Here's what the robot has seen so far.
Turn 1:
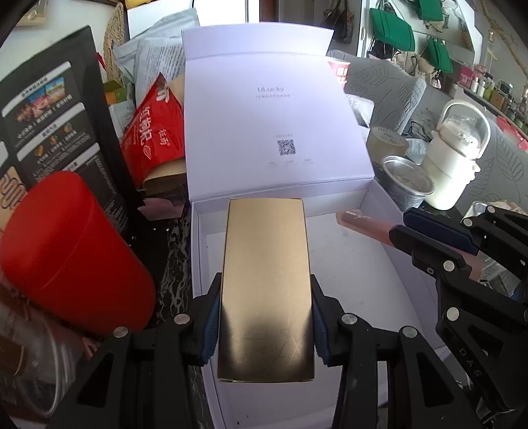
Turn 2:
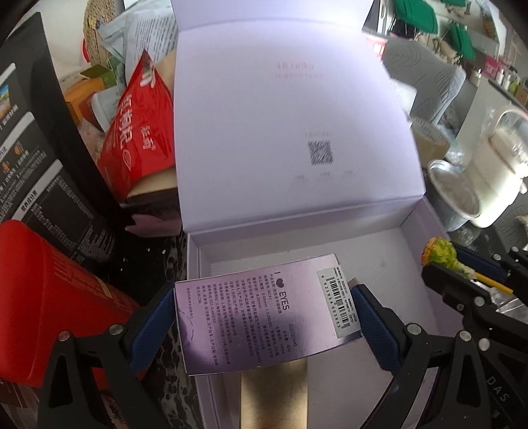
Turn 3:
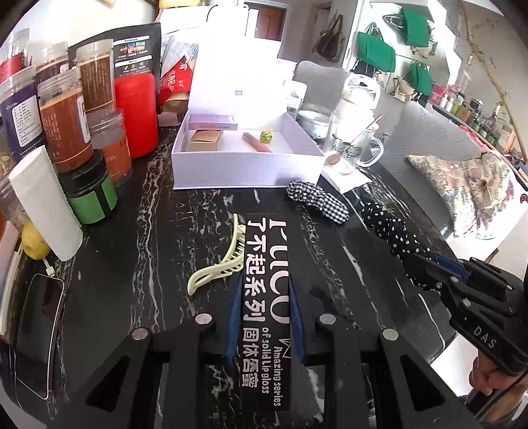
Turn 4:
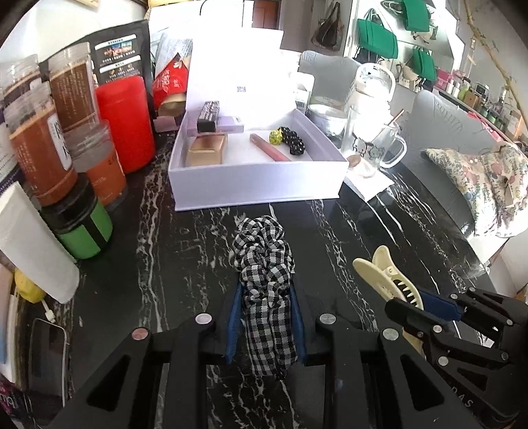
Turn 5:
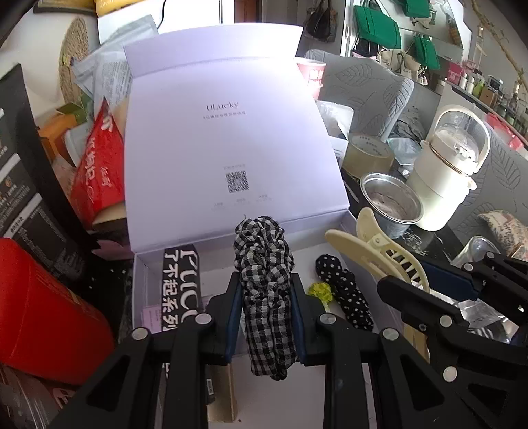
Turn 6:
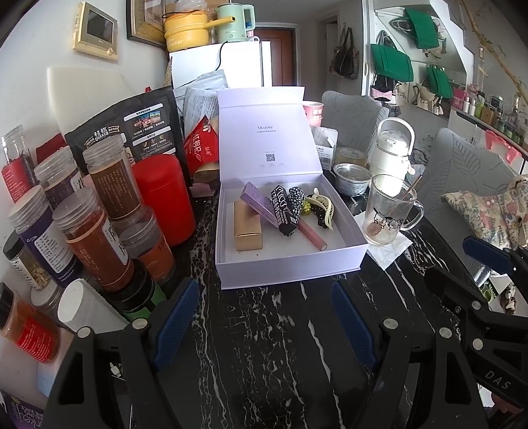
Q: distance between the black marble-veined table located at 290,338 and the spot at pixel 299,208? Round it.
23 cm.
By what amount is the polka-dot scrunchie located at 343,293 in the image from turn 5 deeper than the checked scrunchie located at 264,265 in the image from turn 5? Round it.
7 cm.
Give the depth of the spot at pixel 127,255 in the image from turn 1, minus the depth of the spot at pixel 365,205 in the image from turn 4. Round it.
-13 cm.
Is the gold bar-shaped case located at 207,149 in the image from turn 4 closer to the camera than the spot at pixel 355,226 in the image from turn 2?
No.
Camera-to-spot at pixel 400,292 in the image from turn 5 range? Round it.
9 cm.
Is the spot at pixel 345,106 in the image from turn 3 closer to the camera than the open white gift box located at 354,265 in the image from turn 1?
No.
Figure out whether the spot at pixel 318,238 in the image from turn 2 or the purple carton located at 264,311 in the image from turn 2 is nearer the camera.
The purple carton located at 264,311 in the image from turn 2.
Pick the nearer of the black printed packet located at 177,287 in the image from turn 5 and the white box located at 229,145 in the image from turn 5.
The black printed packet.
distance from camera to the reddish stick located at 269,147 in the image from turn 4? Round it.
34 cm.
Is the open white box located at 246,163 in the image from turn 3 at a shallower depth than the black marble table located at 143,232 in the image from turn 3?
No.
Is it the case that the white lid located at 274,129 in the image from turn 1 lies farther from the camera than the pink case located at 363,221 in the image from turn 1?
Yes.
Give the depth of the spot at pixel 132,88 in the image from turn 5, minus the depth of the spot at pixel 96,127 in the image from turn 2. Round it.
-3 cm.
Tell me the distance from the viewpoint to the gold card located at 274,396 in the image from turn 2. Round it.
10 cm.
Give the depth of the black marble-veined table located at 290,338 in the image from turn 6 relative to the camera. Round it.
23 cm.
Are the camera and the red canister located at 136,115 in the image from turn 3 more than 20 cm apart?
Yes.
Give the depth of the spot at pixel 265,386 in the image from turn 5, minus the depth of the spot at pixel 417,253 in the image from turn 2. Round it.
-4 cm.
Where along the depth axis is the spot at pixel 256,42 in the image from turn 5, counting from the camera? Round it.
20 cm.
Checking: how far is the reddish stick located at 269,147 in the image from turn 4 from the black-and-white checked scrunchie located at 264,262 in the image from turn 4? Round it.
27 cm.
